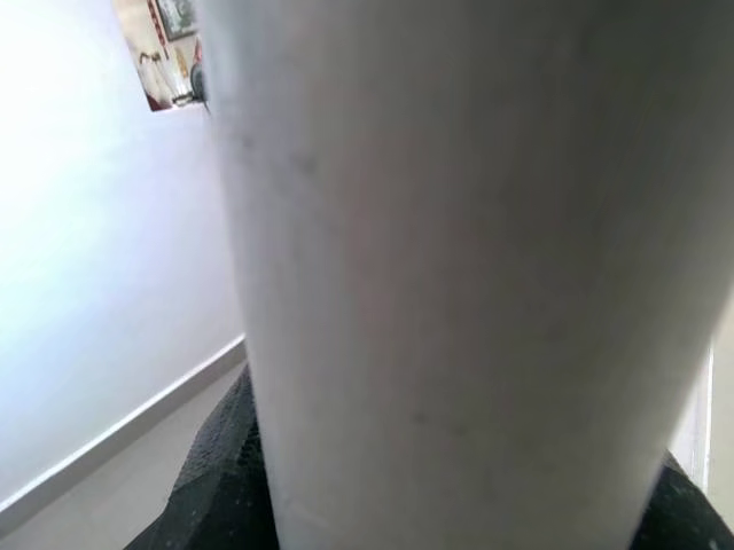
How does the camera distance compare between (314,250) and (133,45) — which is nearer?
(314,250)

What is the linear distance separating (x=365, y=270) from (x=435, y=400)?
16mm

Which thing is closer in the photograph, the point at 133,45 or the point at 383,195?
the point at 383,195

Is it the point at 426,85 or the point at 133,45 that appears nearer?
the point at 426,85

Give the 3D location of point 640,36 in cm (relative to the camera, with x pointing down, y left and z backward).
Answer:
(-1.9, -2.2, -3.7)

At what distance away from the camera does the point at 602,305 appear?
0.05 m

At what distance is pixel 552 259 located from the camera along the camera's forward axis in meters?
0.04

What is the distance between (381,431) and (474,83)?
1.49 inches

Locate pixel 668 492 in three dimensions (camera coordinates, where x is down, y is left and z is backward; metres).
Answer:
(0.031, -0.042, -0.064)

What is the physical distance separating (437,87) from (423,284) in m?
0.02

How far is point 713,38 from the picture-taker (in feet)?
0.12

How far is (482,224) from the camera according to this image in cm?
4.2

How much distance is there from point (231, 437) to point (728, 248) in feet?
0.22

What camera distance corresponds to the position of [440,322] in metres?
0.05

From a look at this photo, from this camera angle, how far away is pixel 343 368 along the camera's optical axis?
0.170ft

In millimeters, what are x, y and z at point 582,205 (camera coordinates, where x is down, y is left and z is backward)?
(-6, -20, -42)

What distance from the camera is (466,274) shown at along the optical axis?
0.04 metres

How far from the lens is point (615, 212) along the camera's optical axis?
0.141ft

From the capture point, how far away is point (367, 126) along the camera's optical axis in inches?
1.62
